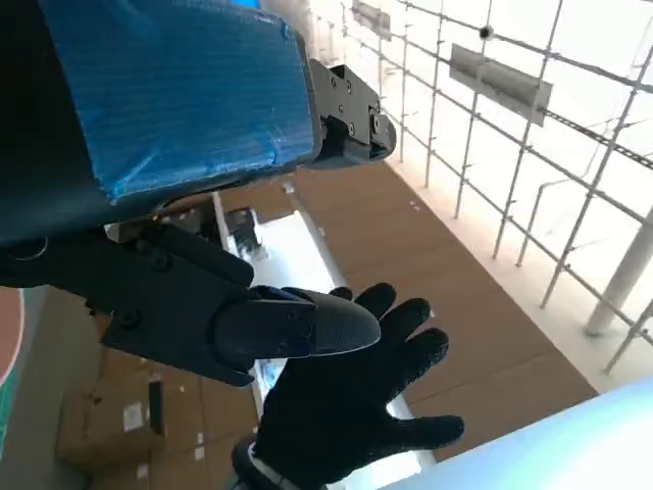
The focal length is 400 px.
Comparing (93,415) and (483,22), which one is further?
(483,22)

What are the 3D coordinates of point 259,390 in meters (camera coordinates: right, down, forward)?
(-0.345, 0.751, 2.099)

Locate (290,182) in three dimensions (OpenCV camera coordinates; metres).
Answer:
(-0.321, -0.600, 3.683)

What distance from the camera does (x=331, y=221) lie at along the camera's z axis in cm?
311.2

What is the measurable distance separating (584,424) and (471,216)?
249.8 centimetres

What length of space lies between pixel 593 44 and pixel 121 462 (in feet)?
11.04

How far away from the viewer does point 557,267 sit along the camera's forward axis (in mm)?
2729

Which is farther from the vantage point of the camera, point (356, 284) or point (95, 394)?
point (356, 284)

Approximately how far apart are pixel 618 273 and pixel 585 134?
0.86m

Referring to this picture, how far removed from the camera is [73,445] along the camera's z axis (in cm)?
172.4

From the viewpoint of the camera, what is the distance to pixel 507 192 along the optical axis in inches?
121.56

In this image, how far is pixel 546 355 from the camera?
213.0cm

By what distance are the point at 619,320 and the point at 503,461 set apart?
1.97 m

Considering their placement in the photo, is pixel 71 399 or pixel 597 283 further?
pixel 597 283

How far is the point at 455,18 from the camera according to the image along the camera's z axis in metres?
3.20

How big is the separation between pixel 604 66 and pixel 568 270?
4.152ft

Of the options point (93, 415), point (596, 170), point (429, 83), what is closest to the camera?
point (93, 415)

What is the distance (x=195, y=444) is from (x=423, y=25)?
3661 millimetres

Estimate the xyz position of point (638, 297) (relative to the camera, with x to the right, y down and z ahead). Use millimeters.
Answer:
(1832, 292, 2319)

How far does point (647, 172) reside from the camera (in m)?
2.21

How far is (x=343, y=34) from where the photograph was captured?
4.60m

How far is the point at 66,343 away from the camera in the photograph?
78.40 inches

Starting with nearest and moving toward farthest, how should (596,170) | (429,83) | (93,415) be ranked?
1. (93,415)
2. (596,170)
3. (429,83)
